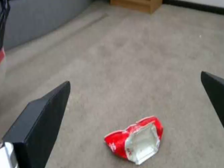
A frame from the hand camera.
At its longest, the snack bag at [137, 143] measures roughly 145 mm.
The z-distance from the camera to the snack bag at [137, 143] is 443 mm.
